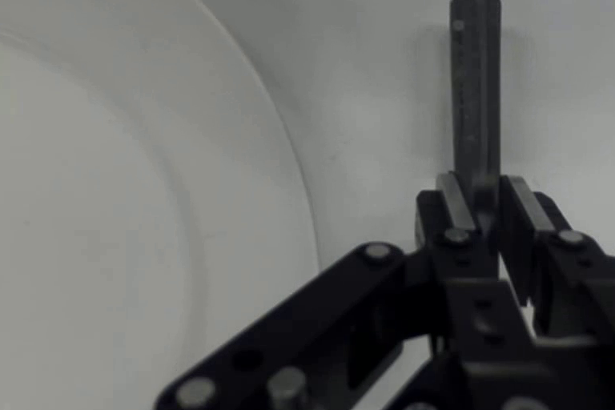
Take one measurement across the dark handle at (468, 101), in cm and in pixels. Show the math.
Real span ≈ 1.5 cm
Endpoints: (451, 101), (500, 101)
Span in the image = 500 - 451 = 49 px
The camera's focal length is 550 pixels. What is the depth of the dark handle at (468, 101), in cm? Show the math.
Depth = focal length · real span / span in the image = 550 · 1.5 / 49 = 16.8 cm
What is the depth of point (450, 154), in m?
0.184
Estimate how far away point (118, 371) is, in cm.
18.3
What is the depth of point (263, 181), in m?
0.167
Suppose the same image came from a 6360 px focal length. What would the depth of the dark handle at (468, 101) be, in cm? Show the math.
Depth = focal length · real span / span in the image = 6360 · 1.5 / 49 = 194.7 cm
